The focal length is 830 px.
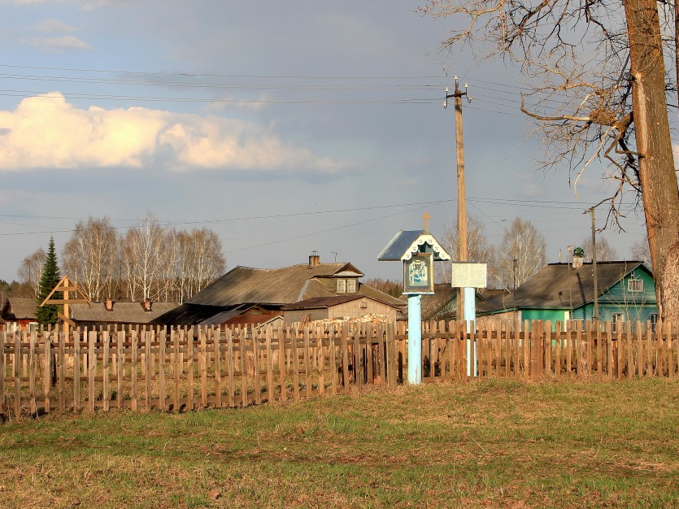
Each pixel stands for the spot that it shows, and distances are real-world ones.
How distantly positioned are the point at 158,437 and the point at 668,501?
22.9ft

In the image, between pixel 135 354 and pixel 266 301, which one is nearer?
pixel 135 354

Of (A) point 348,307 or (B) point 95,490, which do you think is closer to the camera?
(B) point 95,490

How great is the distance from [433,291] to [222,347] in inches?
180

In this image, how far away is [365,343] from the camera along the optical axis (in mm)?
16195

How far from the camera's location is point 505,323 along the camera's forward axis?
18666 millimetres

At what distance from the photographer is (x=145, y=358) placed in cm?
1398

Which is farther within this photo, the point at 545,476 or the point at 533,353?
the point at 533,353

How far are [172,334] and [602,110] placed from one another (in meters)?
10.8

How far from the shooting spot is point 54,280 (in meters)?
64.3

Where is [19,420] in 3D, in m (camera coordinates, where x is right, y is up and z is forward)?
(-4.96, -2.58, 12.84)

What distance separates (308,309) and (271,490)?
140ft

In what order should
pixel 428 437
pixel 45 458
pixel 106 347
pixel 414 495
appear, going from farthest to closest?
pixel 106 347 → pixel 428 437 → pixel 45 458 → pixel 414 495

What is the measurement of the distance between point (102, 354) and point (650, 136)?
39.8ft

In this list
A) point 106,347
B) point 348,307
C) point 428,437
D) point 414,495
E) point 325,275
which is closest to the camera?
point 414,495

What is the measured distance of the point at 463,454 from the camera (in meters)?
9.67

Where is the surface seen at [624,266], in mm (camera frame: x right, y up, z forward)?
(17092, -711, 49739)

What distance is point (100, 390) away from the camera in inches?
636

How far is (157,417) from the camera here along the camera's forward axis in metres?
13.3

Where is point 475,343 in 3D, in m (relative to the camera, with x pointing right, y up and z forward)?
(2.80, -1.84, 17.10)

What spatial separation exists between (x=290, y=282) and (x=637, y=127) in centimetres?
4221

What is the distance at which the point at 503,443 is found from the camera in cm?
1048

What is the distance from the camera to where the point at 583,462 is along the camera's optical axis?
904 cm
